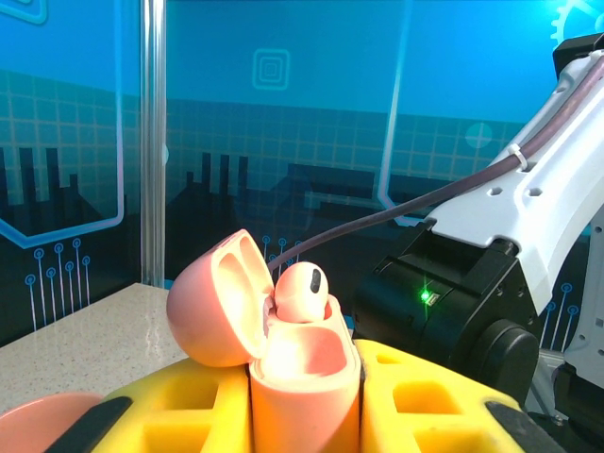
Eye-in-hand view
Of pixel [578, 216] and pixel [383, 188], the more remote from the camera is pixel [383, 188].
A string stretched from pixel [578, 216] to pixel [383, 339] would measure 13.0cm.
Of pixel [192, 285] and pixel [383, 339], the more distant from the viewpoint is pixel [383, 339].
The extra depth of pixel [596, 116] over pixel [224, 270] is 12.7cm.
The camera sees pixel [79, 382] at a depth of 48.7cm.
